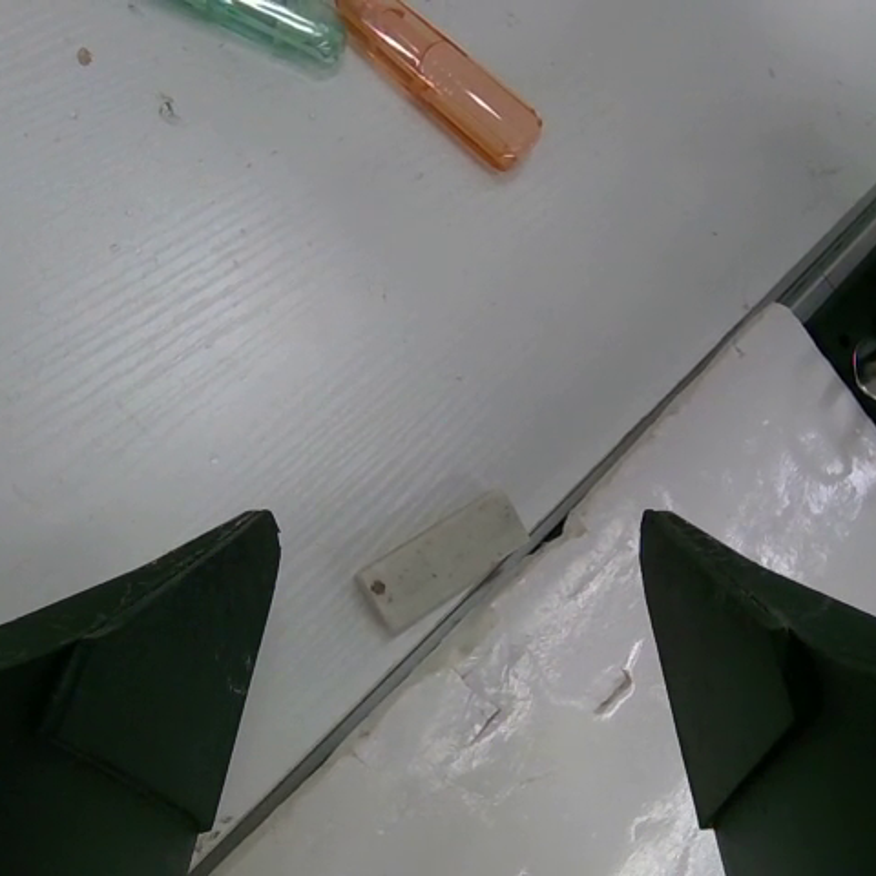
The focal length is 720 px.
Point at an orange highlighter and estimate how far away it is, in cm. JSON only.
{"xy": [495, 123], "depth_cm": 25.5}
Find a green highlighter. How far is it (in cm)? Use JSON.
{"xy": [307, 28], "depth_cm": 23.7}
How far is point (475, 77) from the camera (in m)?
0.255
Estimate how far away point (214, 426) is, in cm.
21.4
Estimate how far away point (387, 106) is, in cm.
25.4
